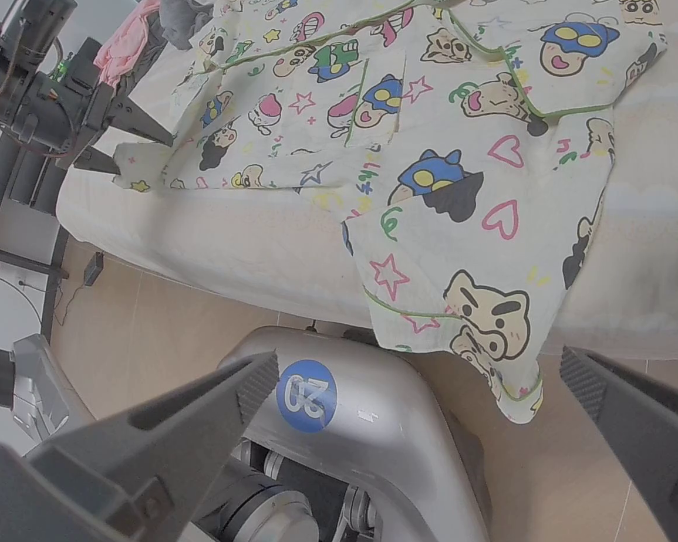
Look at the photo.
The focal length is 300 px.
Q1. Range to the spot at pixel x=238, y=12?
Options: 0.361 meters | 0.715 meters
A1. 0.361 meters

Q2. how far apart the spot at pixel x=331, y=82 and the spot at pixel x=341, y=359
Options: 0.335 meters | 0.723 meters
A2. 0.335 meters

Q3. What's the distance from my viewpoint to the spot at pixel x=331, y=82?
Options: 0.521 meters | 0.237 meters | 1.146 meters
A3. 0.237 meters

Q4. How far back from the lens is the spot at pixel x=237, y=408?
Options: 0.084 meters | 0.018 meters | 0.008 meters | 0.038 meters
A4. 0.084 meters

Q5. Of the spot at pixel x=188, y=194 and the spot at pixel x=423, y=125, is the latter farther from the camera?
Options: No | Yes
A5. No

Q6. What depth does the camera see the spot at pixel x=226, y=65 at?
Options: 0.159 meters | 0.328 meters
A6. 0.328 meters

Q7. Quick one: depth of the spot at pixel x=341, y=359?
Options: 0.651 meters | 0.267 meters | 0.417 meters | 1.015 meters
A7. 0.417 meters

